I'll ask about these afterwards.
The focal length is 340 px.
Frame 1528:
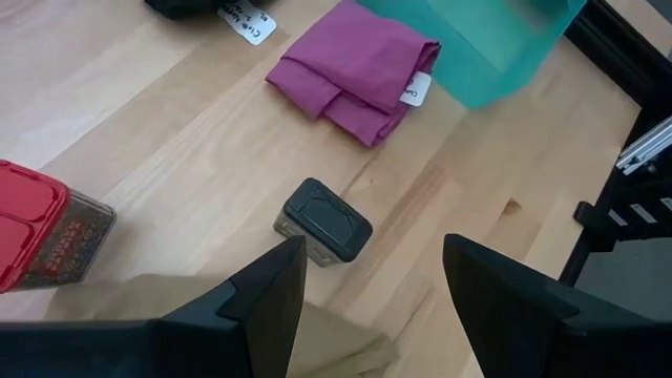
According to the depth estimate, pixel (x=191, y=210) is 27.8 cm from the camera.
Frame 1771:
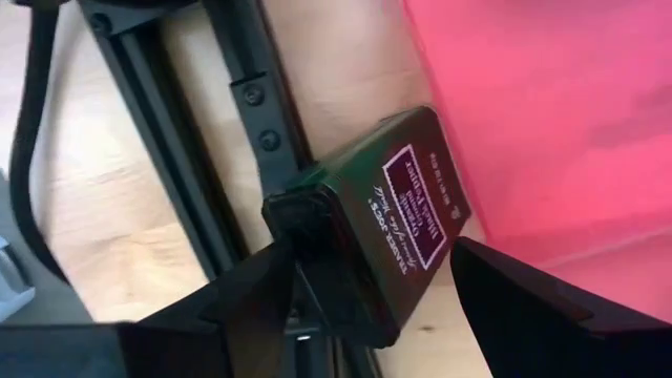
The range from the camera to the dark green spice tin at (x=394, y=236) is 11.2 cm.
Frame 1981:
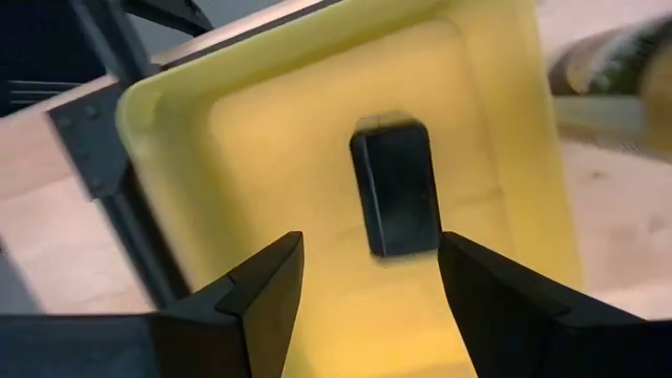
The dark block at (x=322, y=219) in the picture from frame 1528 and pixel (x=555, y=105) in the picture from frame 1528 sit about 35.8 cm from each other.
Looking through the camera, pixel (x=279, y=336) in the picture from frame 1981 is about 7.9 cm away.
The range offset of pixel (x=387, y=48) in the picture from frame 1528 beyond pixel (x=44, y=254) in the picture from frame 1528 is 10.9 cm.
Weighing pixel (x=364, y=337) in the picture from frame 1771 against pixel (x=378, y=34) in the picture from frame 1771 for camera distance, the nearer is pixel (x=364, y=337) in the picture from frame 1771.
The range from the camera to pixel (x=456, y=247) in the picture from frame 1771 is 10.0 cm.
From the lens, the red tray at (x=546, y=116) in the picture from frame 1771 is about 15.5 cm away.
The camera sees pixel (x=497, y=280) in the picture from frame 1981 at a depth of 7.3 cm.
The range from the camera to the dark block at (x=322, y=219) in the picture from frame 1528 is 22.0 cm.
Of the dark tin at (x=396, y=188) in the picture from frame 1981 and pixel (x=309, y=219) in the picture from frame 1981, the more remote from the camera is pixel (x=309, y=219) in the picture from frame 1981.
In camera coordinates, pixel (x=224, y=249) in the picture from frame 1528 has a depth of 27.7 cm.
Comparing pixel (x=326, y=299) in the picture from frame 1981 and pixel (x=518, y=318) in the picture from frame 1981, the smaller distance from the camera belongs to pixel (x=518, y=318) in the picture from frame 1981.
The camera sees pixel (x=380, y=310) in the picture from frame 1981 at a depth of 24.7 cm.
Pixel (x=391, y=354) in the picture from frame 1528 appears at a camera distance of 28.2 cm.
